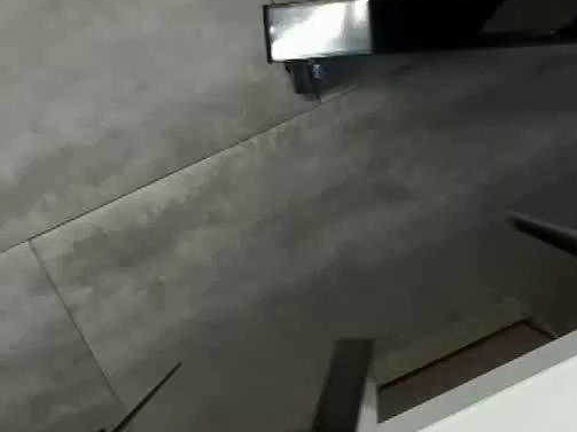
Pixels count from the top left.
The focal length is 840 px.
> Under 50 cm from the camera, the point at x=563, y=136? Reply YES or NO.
NO
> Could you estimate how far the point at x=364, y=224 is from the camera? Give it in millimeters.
1197 mm
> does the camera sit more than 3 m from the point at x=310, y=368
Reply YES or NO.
NO
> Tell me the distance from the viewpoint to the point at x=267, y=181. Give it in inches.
47.7 in
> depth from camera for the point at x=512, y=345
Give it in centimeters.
54.5 cm
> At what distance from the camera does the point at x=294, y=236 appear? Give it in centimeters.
121.1 cm
